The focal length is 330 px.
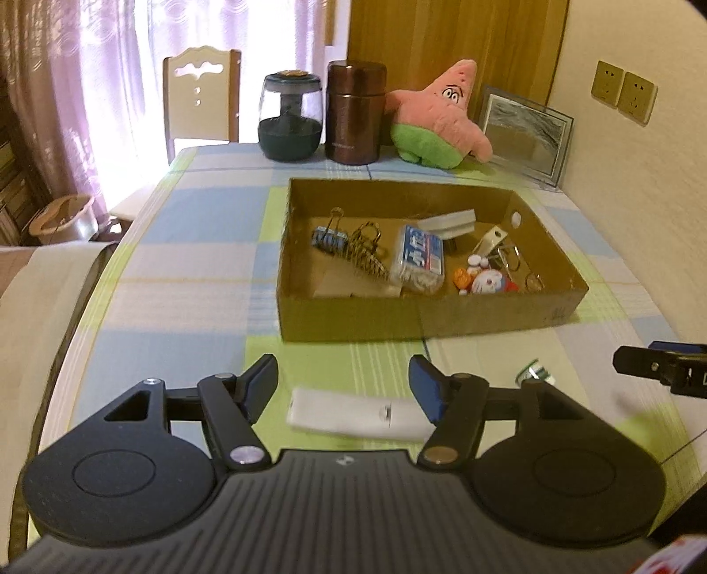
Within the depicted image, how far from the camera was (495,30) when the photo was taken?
19.86 inches

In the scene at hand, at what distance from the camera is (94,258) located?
75.9cm

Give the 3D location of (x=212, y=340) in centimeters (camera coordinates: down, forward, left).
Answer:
(5.8, 30.4, 13.0)

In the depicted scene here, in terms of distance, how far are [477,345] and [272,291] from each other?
0.752 feet

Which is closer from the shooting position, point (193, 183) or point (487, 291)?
point (487, 291)

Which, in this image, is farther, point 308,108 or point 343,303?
point 308,108

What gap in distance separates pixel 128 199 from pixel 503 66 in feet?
4.426

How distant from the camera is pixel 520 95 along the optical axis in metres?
0.614

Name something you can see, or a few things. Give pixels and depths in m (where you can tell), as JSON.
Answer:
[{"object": "glass jar", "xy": [289, 117]}, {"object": "shallow cardboard box", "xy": [398, 318], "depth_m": 0.296}, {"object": "brown canister", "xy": [354, 113], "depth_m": 0.539}, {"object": "spool", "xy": [537, 373]}, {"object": "chair", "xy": [198, 93], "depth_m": 1.052}, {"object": "pink star plush", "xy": [442, 115], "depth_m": 0.536}]

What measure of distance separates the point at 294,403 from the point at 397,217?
312 millimetres

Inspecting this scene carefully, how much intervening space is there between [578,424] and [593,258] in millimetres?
552

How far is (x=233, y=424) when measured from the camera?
7.2 centimetres

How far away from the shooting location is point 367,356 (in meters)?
0.310

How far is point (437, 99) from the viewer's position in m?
0.545

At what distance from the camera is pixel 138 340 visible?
289mm

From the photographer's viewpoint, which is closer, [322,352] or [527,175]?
[322,352]

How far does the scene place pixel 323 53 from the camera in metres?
1.207

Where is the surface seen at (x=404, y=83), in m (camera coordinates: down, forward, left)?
(-0.412, 0.594, -0.124)
